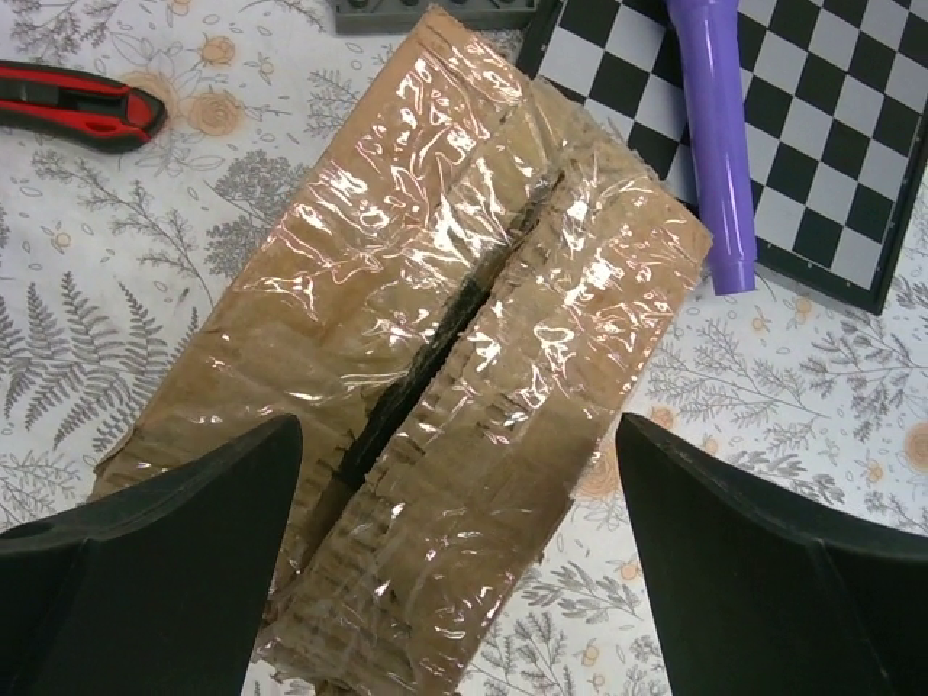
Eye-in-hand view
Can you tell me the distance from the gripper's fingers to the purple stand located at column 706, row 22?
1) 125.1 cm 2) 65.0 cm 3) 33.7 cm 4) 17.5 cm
3

